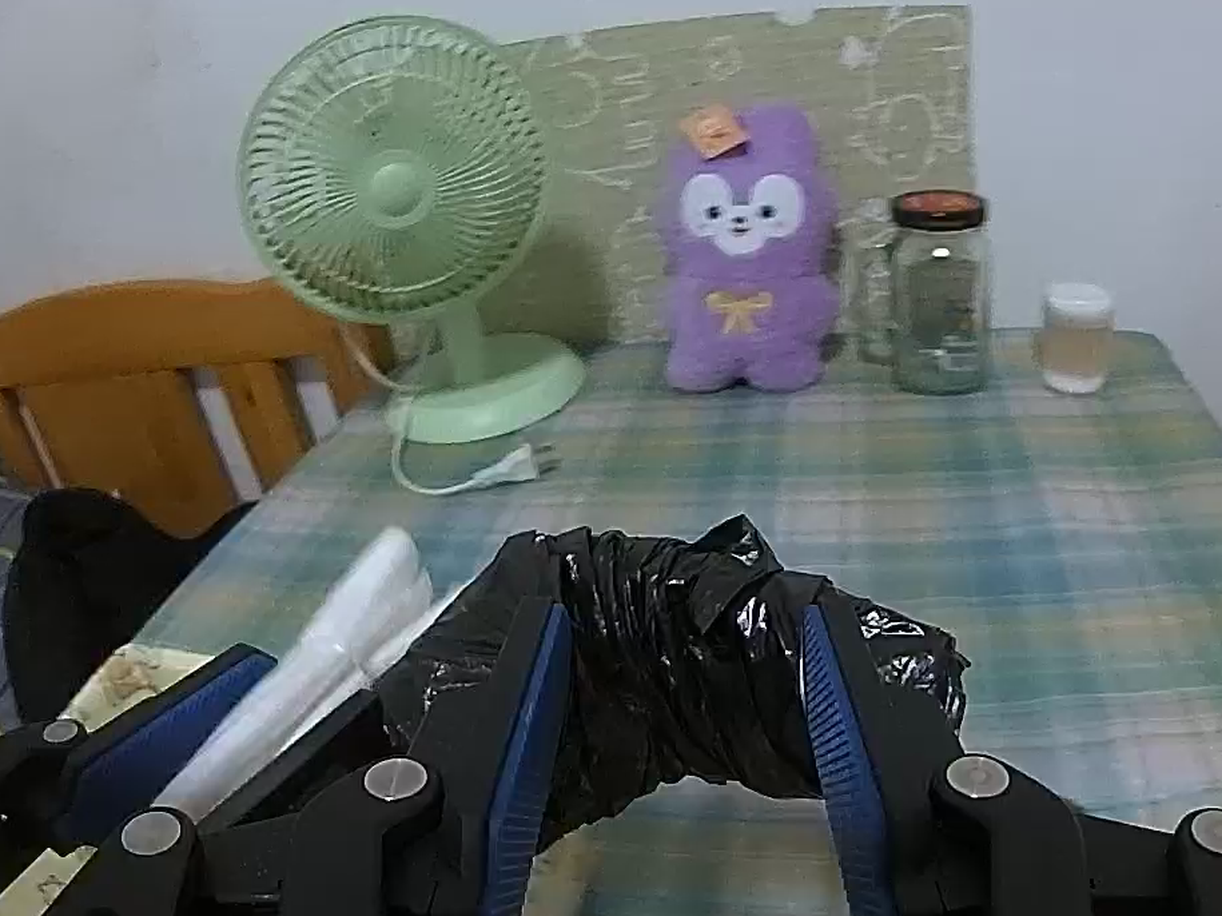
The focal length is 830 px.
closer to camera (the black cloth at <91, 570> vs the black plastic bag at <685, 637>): The black plastic bag
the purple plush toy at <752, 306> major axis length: 22 centimeters
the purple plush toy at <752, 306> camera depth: 60 centimeters
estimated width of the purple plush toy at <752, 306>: 12 centimeters
